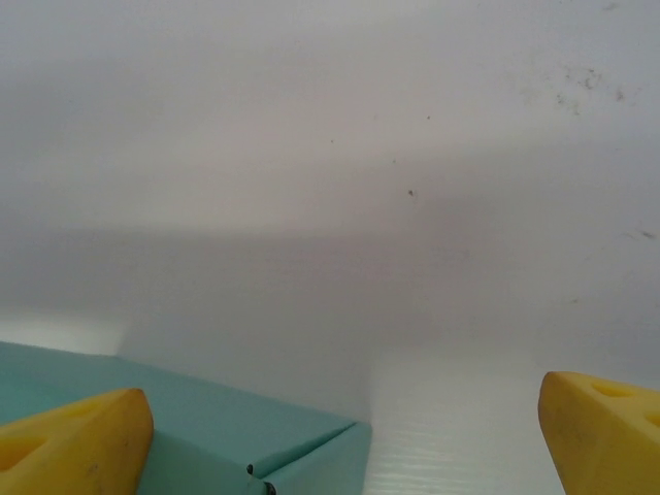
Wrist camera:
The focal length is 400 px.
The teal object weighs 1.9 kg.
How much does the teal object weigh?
The teal object weighs 1.9 kg.
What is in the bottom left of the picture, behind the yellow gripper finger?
It is a smooth teal object with a pointed corner and a crease.
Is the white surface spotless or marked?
The white surface is marked with small dark specks and smudges.
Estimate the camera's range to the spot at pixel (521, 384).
It's roughly 16.6 centimetres from the lens.
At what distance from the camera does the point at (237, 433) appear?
The point at (237, 433) sits about 11.9 centimetres away.
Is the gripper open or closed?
The gripper is open.
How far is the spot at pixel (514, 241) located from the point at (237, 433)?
Roughly 14.1 centimetres.
